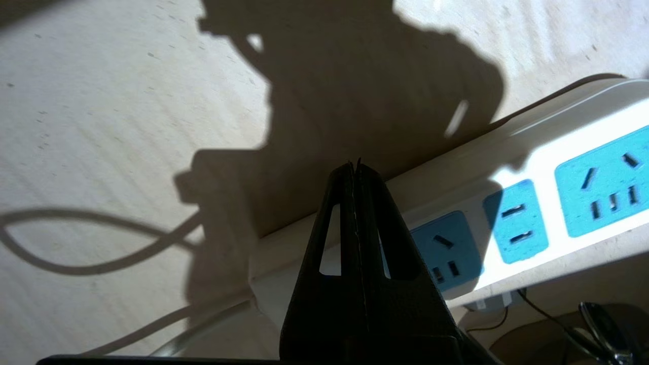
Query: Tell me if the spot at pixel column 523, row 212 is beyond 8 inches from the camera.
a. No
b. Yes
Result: a
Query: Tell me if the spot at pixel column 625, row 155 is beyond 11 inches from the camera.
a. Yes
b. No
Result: b
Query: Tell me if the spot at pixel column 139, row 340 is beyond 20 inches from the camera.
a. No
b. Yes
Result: a
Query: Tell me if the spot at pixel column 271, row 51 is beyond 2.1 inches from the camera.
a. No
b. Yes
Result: b
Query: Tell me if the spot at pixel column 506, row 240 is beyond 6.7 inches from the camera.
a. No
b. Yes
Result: a
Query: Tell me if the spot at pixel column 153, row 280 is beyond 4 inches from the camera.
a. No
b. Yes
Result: b
